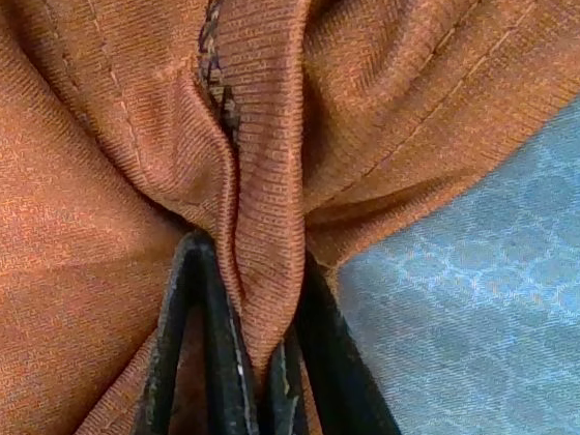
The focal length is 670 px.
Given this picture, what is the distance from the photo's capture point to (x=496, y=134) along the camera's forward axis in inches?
4.27

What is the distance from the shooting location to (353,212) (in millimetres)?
115

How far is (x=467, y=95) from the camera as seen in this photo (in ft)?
0.347

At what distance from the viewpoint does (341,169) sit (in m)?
0.109

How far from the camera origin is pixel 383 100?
0.105 m

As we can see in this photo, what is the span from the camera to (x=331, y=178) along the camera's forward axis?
108 mm

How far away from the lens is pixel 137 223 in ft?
0.361

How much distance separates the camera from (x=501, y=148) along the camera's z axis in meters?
0.110
